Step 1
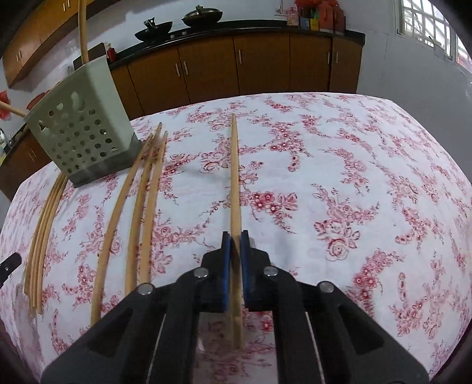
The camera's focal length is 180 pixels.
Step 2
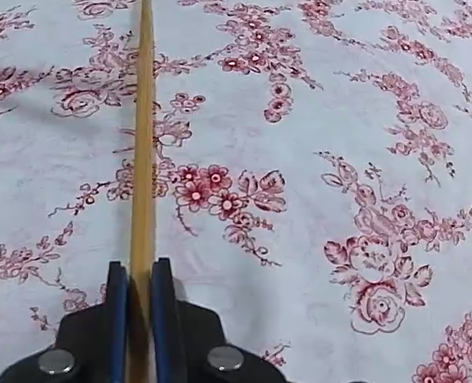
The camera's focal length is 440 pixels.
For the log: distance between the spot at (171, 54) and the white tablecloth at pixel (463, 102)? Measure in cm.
15.3 cm.
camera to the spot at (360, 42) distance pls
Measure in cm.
22.5 cm.
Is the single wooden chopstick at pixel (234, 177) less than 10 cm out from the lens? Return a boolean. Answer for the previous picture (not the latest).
False
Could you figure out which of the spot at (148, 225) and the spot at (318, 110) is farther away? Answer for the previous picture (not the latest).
The spot at (318, 110).
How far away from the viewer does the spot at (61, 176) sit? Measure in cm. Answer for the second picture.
14.7 cm.
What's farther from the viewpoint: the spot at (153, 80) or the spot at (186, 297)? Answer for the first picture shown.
The spot at (153, 80).
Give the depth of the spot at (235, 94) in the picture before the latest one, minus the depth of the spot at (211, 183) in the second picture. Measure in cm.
106.4 cm.
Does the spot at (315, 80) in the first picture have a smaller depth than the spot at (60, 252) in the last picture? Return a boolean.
False
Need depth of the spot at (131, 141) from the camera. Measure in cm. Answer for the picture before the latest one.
20.0 cm.
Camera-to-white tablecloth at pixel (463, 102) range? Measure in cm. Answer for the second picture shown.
20.7 cm.
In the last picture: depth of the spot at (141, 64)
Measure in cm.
18.9 cm.
